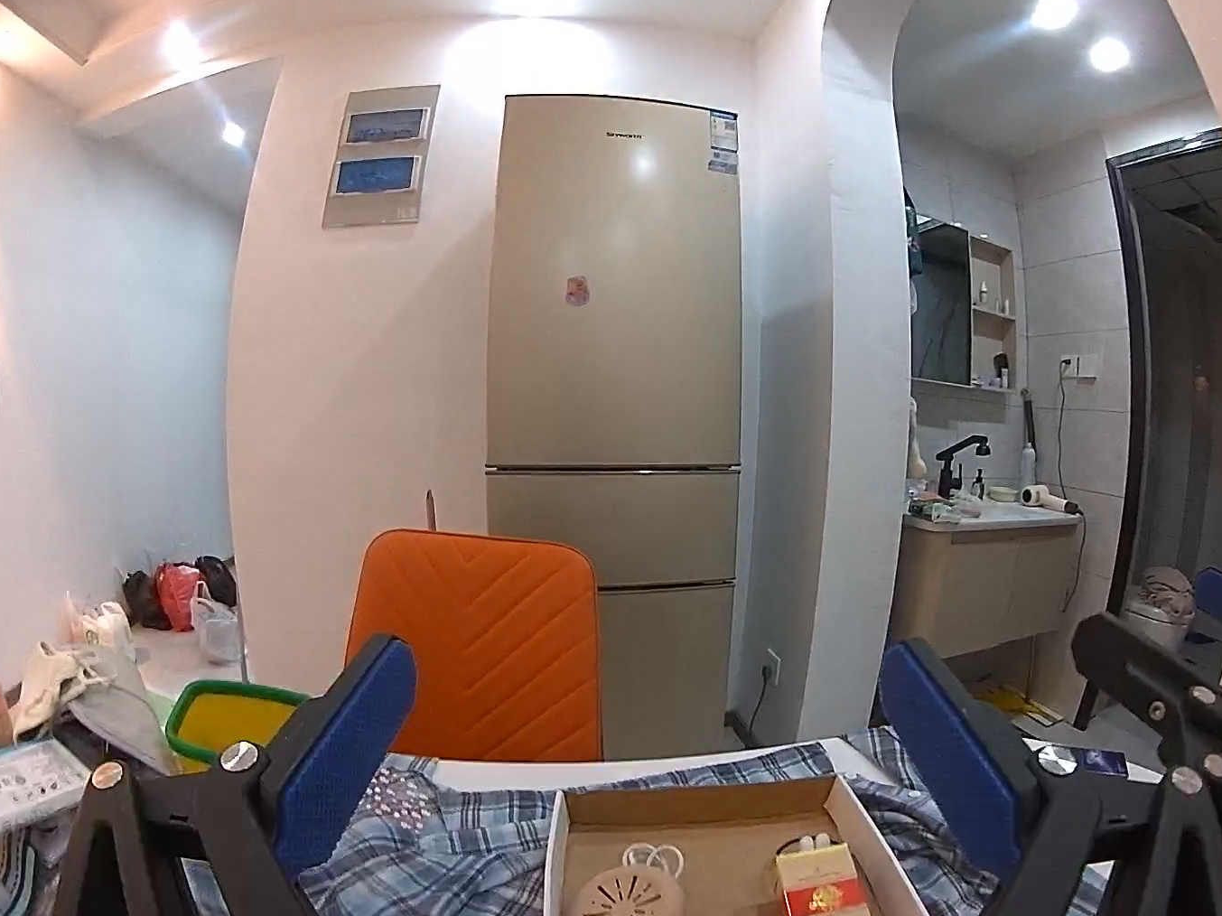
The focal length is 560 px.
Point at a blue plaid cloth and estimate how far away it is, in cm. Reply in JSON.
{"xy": [433, 912], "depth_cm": 26.3}
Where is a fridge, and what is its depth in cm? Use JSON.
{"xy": [613, 341], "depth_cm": 106.9}
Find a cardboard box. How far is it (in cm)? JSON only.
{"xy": [729, 831], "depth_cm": 39.1}
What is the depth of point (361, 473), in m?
1.481
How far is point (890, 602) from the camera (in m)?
1.344
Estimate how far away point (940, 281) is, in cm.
168.3
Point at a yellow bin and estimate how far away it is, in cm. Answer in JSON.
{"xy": [218, 713], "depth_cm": 35.1}
